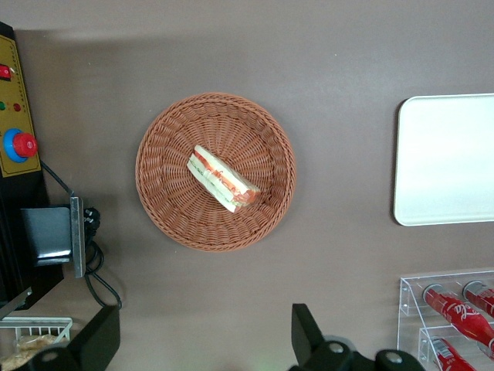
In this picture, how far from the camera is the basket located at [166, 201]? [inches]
Estimated at 23.0 inches.
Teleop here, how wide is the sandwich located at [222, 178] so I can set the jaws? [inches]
Roughly 2.3 inches.
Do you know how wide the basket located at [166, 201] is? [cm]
Around 29.1 centimeters across.
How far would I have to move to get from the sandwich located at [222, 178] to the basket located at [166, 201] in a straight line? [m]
Approximately 0.135 meters.
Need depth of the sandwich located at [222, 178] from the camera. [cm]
Roughly 52.8 centimeters from the viewpoint.
